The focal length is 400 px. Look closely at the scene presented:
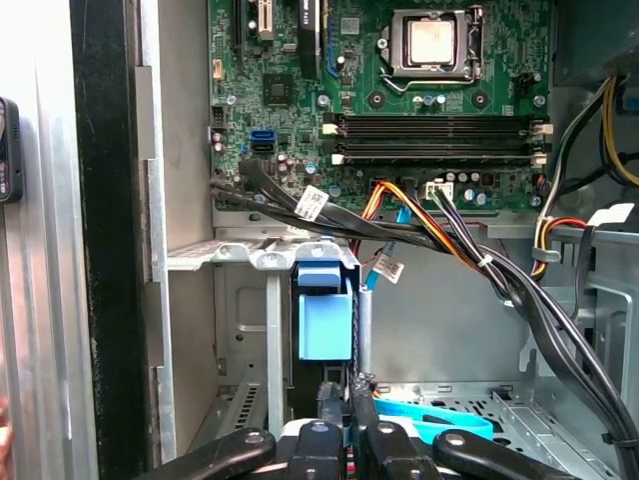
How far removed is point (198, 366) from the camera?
25.5cm

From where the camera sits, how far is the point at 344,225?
0.23 meters

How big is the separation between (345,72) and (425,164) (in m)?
0.09

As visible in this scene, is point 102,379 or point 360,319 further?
point 360,319

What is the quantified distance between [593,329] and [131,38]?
35.4 cm

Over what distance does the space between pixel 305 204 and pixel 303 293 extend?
77 millimetres

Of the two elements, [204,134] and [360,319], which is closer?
[360,319]

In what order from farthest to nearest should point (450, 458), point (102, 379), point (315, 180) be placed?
1. point (315, 180)
2. point (102, 379)
3. point (450, 458)

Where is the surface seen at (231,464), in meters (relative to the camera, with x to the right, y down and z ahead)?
(-0.021, 0.052, 0.093)

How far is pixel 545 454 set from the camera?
0.23m

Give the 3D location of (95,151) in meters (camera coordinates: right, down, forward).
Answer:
(-0.076, -0.031, 0.132)

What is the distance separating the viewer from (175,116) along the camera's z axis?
0.21 metres

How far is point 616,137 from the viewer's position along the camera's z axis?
297 millimetres

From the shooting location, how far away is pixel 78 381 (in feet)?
1.05

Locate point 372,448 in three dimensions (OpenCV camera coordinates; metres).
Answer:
(0.013, 0.052, 0.099)

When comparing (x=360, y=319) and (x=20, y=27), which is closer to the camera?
(x=360, y=319)

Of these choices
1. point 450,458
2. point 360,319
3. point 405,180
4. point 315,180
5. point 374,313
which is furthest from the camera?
point 374,313

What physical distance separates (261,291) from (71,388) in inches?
7.02

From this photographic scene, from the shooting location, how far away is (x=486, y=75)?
0.927 feet

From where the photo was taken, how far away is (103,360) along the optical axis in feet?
0.46

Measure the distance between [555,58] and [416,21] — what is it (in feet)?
0.36

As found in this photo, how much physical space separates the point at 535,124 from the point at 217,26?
0.23 meters

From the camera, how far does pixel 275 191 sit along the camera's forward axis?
0.23m
